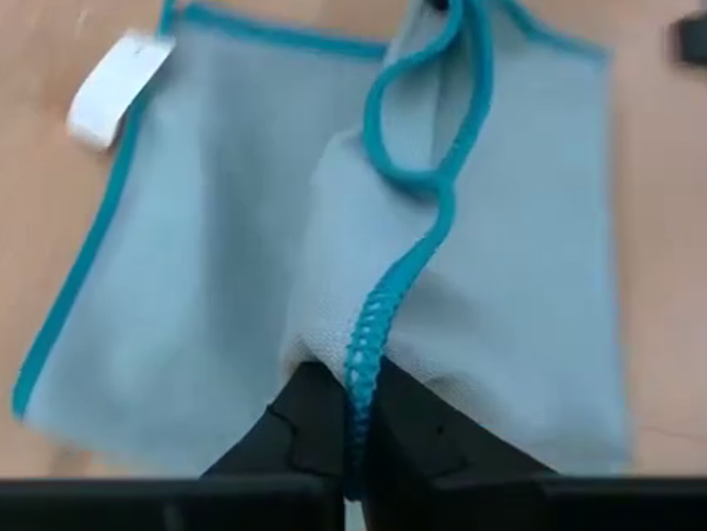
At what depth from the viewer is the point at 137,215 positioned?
0.657ft

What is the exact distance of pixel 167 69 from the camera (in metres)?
0.230

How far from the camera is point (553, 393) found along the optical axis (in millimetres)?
192

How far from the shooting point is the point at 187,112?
0.727 feet

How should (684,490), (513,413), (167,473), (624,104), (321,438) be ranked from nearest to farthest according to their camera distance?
1. (684,490)
2. (321,438)
3. (167,473)
4. (513,413)
5. (624,104)

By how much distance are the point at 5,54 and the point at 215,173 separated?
4.54 inches

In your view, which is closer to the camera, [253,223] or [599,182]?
[253,223]

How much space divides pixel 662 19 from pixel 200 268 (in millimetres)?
258

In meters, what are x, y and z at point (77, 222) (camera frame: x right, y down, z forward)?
(-0.106, -0.017, 0.197)

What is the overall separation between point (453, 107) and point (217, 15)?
0.115 meters

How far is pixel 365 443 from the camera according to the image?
8.3 cm

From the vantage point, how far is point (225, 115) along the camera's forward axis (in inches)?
8.81

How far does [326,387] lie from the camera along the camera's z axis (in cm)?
8.3

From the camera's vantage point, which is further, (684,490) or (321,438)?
(321,438)

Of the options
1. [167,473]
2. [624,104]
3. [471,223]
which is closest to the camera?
[167,473]

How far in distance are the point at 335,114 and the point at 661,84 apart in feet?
0.507

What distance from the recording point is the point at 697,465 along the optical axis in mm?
193

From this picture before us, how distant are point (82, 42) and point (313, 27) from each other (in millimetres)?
106

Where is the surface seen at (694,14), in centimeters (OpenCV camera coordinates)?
(16.7, -12.4, 28.6)

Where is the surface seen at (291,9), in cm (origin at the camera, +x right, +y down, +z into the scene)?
(-3.0, -12.2, 25.6)

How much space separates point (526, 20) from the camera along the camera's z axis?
0.864 feet

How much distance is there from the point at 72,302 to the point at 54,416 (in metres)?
0.040

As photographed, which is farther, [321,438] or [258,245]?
[258,245]
